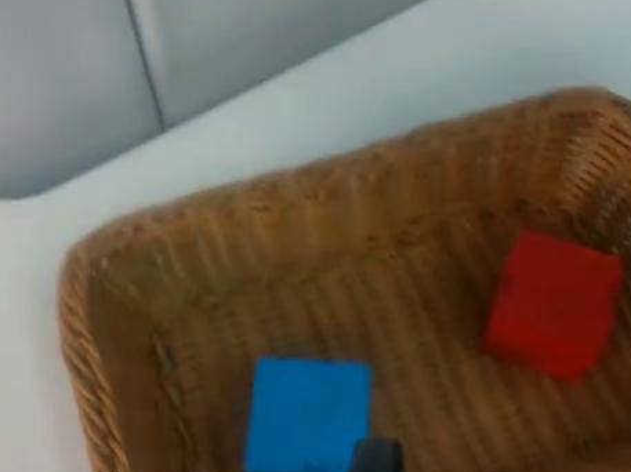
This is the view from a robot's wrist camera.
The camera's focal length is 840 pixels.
Tell me if the red cube near (x=552, y=316) is wider than 8 cm. No
Distance of the red cube near (x=552, y=316) from the lens? No need to be exact. Tell me briefly. Somewhere near 38 cm.
Tell me which of the blue cube near (x=309, y=407) and the basket near (x=365, y=254) is more distant from the lens. Tell me briefly. The farther one is the basket.
